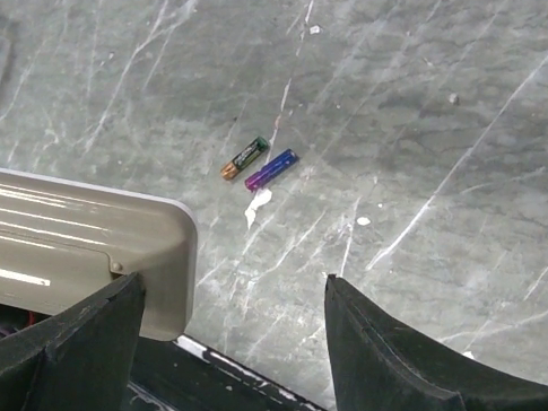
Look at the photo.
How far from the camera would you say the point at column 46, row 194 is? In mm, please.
The point at column 46, row 194 sits about 144 mm away.
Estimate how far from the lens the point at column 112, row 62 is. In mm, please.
About 454 mm.
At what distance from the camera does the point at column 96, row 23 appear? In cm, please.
About 46.7 cm from the camera.
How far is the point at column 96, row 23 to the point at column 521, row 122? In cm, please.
~38.0 cm
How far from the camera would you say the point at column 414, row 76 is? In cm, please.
Close to 32.4 cm.
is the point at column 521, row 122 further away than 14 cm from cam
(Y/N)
Y
